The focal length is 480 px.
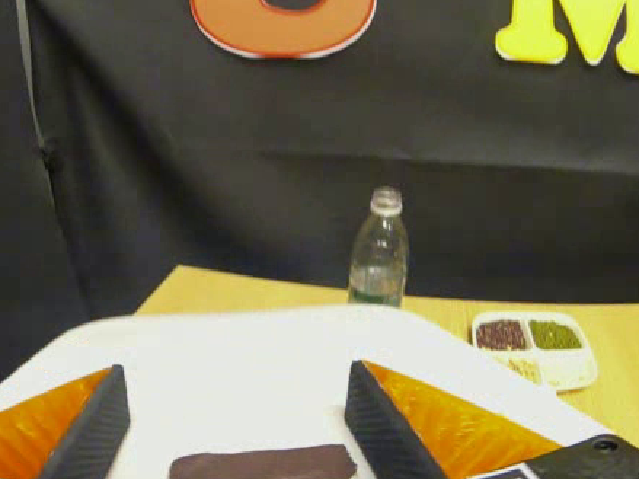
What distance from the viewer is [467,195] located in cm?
65.2

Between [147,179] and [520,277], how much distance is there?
62.0cm

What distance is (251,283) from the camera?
2.266 ft

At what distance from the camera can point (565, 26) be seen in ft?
1.678

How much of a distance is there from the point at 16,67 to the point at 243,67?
1.158ft

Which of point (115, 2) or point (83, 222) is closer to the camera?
point (115, 2)

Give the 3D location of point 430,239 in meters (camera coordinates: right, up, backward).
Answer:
(0.168, -0.003, -0.692)

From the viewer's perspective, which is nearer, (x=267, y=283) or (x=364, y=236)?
(x=364, y=236)

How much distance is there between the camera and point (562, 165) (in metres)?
0.608

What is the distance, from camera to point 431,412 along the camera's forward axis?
125mm

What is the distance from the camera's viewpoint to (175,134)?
624 mm

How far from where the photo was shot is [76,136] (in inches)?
25.64

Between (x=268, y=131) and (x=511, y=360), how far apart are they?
0.461 metres

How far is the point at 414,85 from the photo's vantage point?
58.6 cm

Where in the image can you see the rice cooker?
(255, 392)

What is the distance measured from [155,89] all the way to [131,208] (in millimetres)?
236

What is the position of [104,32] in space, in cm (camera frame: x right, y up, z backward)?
(-30.6, 33.5, -55.5)
